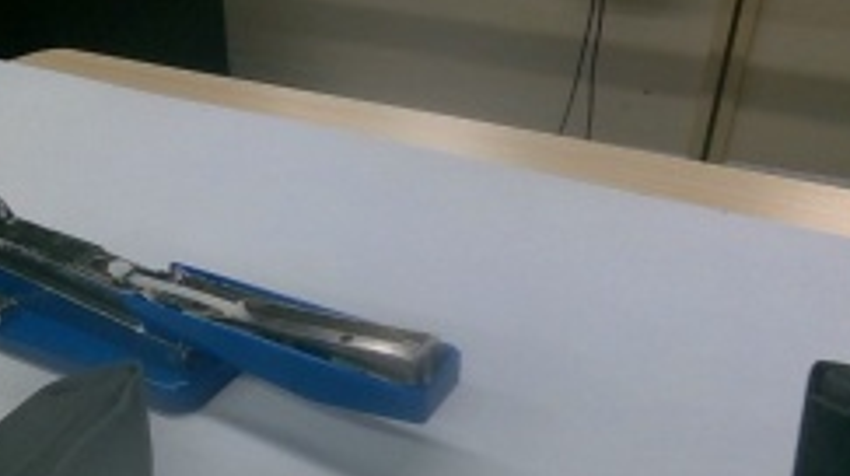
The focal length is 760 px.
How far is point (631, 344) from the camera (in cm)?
27.3
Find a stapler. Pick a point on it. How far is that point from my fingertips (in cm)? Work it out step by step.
Where the fingertips would meet: at (464, 389), depth ≈ 11.2 cm
Stapler: at (64, 302), depth ≈ 26.8 cm
Ahead = object depth - fingertip depth = 26.8 - 11.2 = 15.6 cm
Right of the fingertips ≈ -12.9 cm
Down from the fingertips ≈ -2.2 cm
Straight-line distance = √(ahead² + right² + down²) = √(15.6² + (-12.9)² + (-2.2)²) = 20.4 cm
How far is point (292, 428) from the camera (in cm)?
24.2
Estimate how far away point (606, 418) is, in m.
0.24
